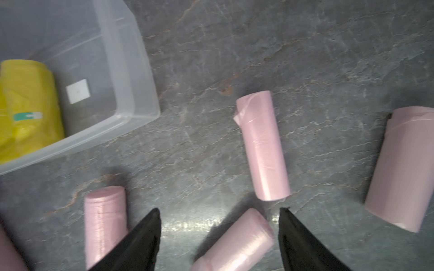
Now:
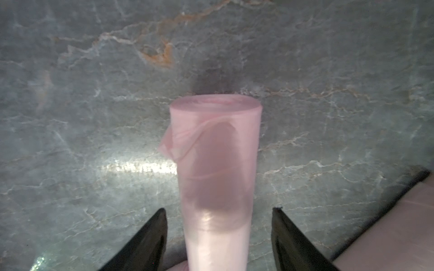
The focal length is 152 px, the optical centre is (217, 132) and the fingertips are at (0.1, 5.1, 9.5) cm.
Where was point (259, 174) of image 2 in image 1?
[283, 135]
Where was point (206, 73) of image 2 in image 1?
[246, 91]
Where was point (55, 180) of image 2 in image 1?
[181, 158]
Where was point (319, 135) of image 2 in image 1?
[308, 107]
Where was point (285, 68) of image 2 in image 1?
[279, 81]
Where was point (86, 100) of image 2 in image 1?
[198, 115]
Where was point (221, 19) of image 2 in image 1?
[248, 72]
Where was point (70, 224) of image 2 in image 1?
[185, 188]
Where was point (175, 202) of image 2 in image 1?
[239, 162]
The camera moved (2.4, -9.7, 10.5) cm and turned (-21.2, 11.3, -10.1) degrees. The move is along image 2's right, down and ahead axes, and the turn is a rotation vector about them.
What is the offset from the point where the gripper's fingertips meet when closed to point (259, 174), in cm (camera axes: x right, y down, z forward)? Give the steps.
Same point in image 1: (283, 135)
Lens distortion: small
Corrected for the turn = (283, 135) rotated by (21.2, -11.3, 10.1) degrees = (255, 87)
Shift in y = 87 - 174 = -87 px
Pixels from centre = 87 - 132 = -45 px
Depth = (focal length × move down - pixels from centre × move ahead) / shift = (152 × (-9.7) - (-45) × 10.5) / (-87) = (-1474.4 - (-472.5)) / (-87) = -1001.9 / (-87) = 11.5 cm
Right of the camera ≈ 3.2 cm
Down from the camera ≈ 2.9 cm
From the fingertips = (right, down, depth) - fingertips = (3.2, 2.9, 11.5) - (0.1, 5.1, 9.5) = (3.1, -2.2, 2.0) cm
Is that point where the fingertips would close? no
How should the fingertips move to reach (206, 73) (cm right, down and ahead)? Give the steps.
Same point in image 1: (246, 91)
Lens distortion: small, but non-square pixels can throw off triangulation
Estimated depth ≈ 9.5 cm
Right of the camera ≈ -0.6 cm
Down from the camera ≈ -3.5 cm
From the fingertips = (right, down, depth) - fingertips = (-0.6, -3.5, 9.5) - (0.1, 5.1, 9.5) = (-0.7, -8.6, 0.0) cm
Is that point where the fingertips would close? no
